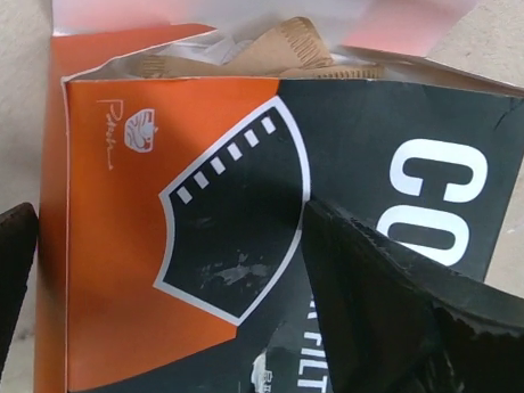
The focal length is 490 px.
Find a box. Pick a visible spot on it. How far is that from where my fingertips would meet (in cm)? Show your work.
Where the fingertips would meet: pixel (177, 210), depth ≈ 14.8 cm
Box: pixel (191, 228), depth ≈ 13.5 cm
Ahead = object depth - fingertip depth = 13.5 - 14.8 = -1.3 cm
Right of the fingertips ≈ 0.5 cm
Down from the fingertips ≈ 0.3 cm
Straight-line distance = √(ahead² + right² + down²) = √((-1.3)² + 0.5² + 0.3²) = 1.4 cm
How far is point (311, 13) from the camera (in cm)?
15.8
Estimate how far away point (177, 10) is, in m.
0.154
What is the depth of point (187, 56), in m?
0.141
